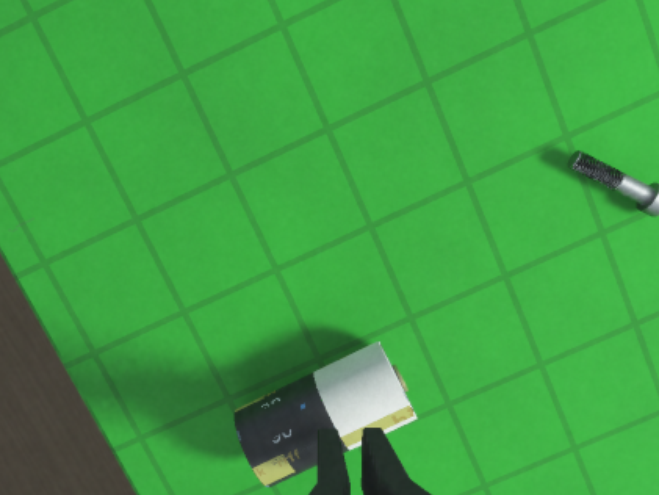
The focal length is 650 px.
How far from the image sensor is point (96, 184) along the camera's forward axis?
0.195 meters

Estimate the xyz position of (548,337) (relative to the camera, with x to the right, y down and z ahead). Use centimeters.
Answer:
(7.1, 2.9, 21.1)

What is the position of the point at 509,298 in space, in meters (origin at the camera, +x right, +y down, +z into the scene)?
(0.057, 0.016, 0.209)

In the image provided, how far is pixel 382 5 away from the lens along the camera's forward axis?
0.193m

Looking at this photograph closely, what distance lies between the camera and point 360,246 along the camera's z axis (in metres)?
0.203

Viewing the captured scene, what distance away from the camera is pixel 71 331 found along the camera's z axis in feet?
0.659

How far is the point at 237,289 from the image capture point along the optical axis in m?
0.202

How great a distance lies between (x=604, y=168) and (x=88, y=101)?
154mm

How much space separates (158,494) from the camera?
8.30 inches

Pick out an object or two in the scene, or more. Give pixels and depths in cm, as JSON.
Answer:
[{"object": "battery", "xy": [321, 403], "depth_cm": 18.5}, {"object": "bolt", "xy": [623, 184], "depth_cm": 19.8}]

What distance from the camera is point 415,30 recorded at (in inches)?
7.66

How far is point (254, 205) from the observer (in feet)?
0.652

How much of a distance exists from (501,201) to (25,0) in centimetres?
15.3

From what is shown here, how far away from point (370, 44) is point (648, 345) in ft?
0.429

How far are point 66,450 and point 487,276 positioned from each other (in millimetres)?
1018
